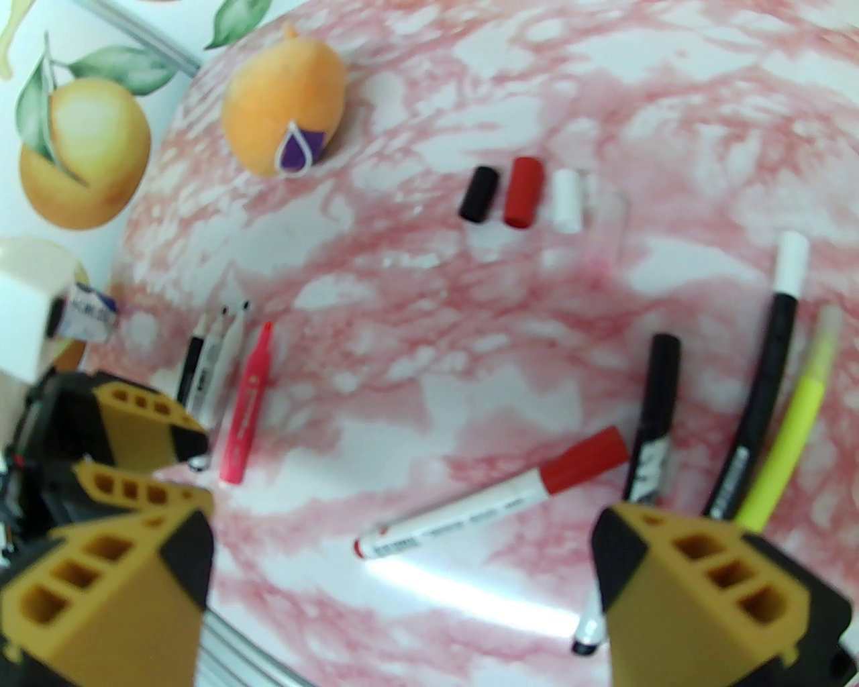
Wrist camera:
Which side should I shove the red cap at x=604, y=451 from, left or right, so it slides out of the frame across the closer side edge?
Left.
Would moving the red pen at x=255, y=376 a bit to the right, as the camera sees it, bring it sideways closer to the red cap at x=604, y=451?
Yes.
